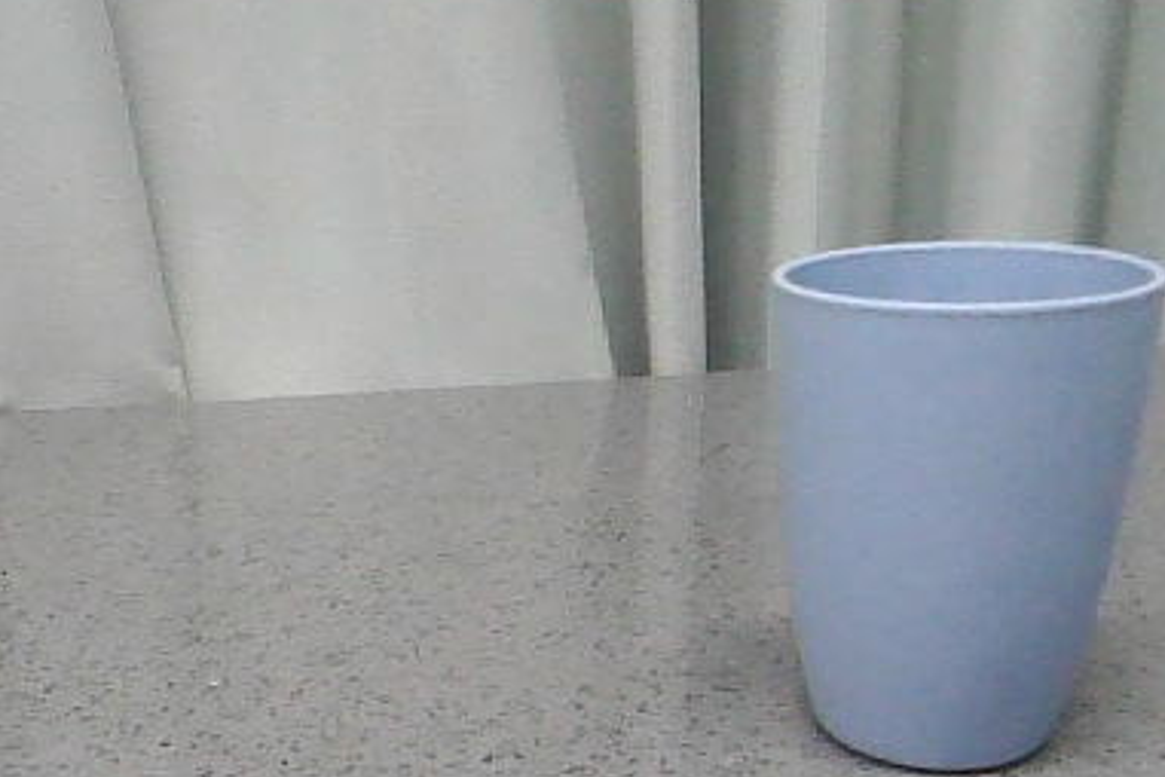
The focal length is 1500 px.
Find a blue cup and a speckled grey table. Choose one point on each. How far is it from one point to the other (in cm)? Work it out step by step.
Blue cup: pixel (967, 494), depth ≈ 29.5 cm
Speckled grey table: pixel (62, 726), depth ≈ 37.2 cm
Gap in the image plane ≈ 20.6 cm
Depth gap = 37.2 - 29.5 = 7.7 cm
Straight-line distance = sqrt(gap in the image plane^2 + depth gap^2) = sqrt(20.6^2 + 7.7^2) = 22.0 cm
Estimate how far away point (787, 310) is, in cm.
31.0
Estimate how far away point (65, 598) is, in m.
0.456
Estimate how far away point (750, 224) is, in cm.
70.3
